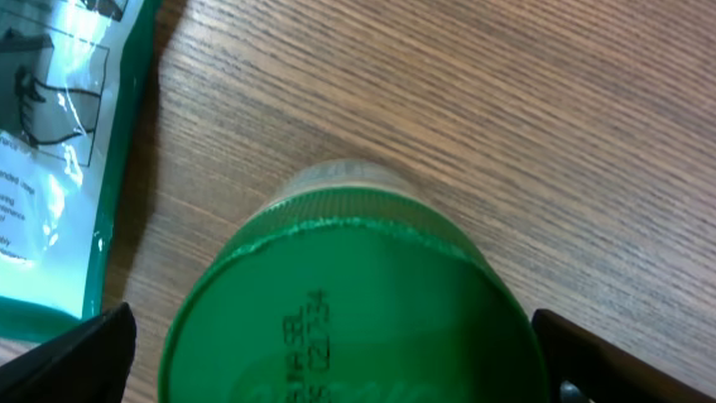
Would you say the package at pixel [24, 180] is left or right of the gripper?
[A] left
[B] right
A
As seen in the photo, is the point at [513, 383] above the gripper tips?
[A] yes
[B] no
B
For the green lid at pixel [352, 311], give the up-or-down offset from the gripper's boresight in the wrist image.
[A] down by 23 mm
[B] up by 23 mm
B
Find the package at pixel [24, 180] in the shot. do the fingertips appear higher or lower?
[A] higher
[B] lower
B
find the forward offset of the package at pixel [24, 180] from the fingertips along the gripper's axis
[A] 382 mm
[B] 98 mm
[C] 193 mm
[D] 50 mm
D
